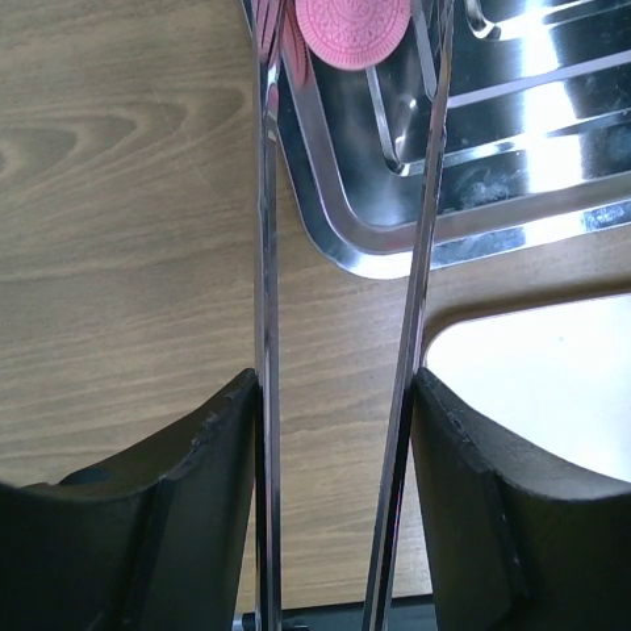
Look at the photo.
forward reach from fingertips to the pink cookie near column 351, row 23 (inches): 5.3
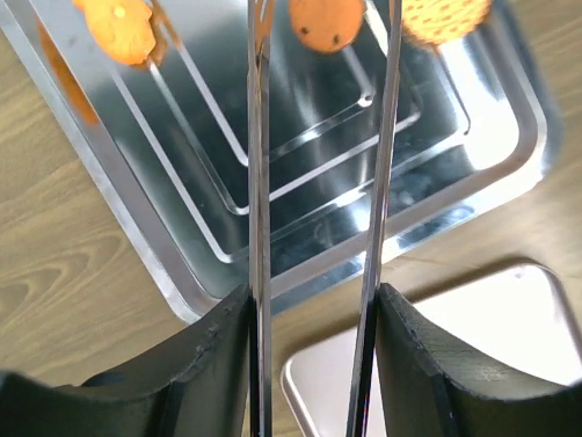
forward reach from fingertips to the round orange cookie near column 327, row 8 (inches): 7.1
